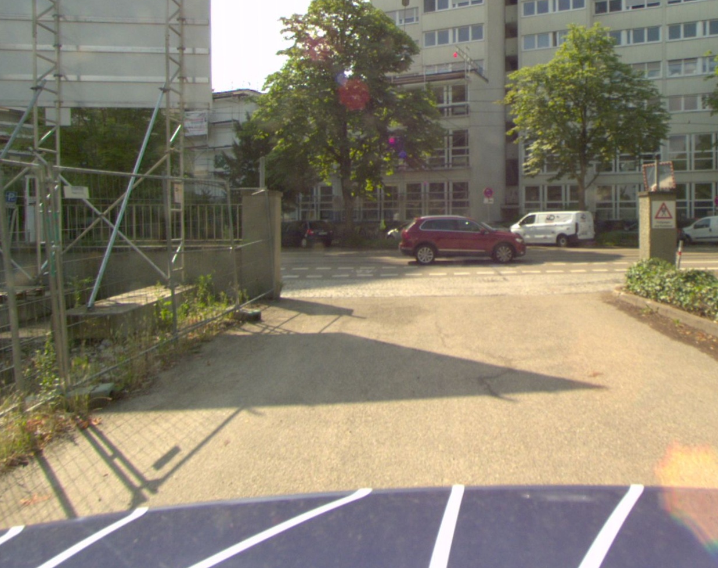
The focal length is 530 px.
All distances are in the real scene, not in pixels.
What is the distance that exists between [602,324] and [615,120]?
21601mm

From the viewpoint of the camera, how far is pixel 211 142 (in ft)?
150

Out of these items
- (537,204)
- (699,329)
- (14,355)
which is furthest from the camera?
(537,204)

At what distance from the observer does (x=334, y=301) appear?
10.7m

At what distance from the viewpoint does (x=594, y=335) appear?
281 inches

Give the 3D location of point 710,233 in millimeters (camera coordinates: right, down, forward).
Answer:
(19602, -2648, 26209)

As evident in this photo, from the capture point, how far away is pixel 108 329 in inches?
277

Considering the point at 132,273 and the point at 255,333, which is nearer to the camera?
the point at 255,333

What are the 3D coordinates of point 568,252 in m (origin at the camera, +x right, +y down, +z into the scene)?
(10.83, -1.53, 25.59)

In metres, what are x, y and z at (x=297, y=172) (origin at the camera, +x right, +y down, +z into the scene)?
(-3.34, -6.64, 31.98)

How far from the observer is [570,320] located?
27.2ft

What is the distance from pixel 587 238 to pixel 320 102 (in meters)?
15.8

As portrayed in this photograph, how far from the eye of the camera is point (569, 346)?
6649 mm

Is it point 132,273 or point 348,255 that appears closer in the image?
point 132,273

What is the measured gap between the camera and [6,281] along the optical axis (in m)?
10.4

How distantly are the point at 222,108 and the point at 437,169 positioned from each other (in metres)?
19.2

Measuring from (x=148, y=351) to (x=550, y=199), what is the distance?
124ft

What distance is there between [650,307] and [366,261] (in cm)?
1347

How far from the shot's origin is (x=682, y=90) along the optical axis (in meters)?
34.1

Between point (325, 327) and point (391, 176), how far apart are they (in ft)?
106

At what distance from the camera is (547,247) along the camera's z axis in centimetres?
2675

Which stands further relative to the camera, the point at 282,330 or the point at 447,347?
the point at 282,330

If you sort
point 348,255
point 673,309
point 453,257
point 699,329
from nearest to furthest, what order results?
1. point 699,329
2. point 673,309
3. point 453,257
4. point 348,255
